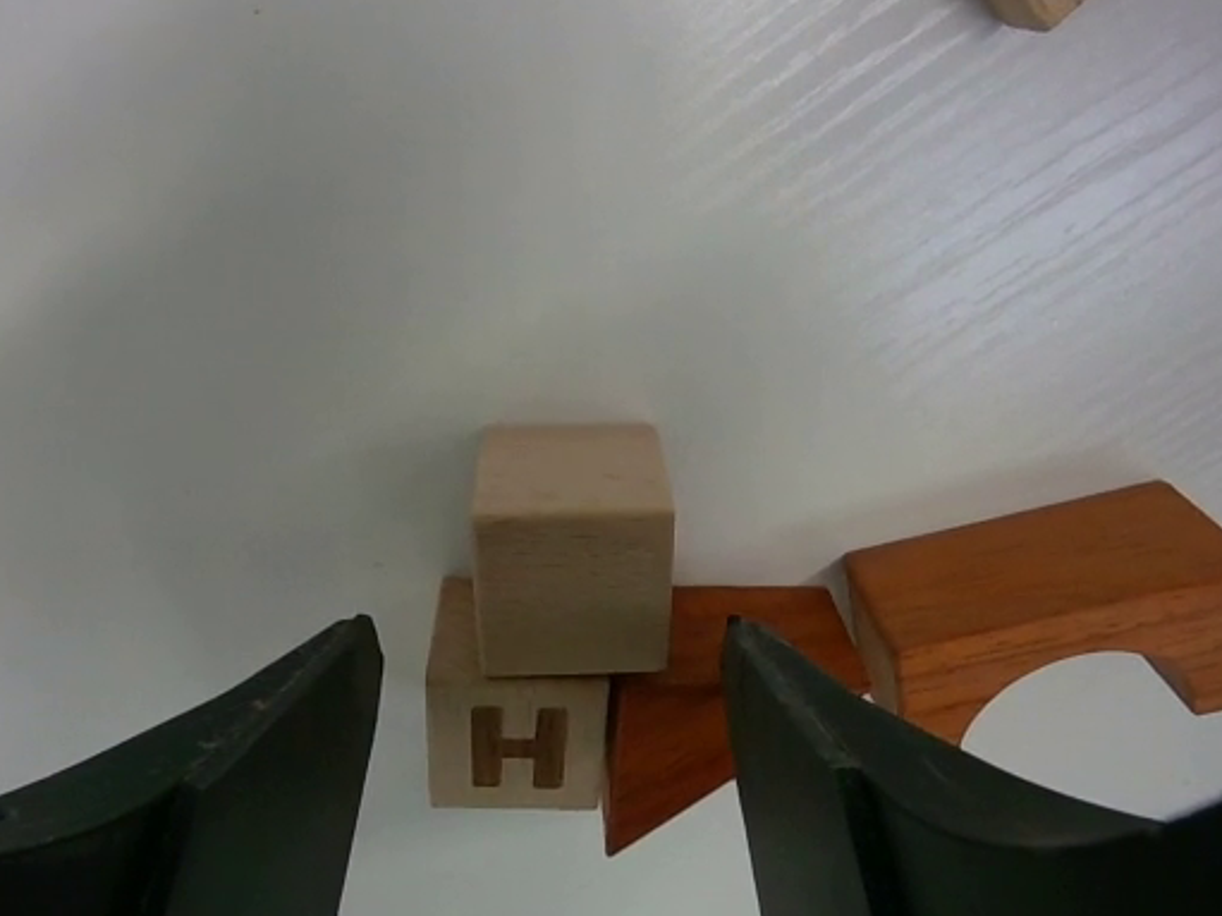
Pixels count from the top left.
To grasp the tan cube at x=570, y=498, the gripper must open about 1.1in.
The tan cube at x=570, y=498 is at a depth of 5.4in.
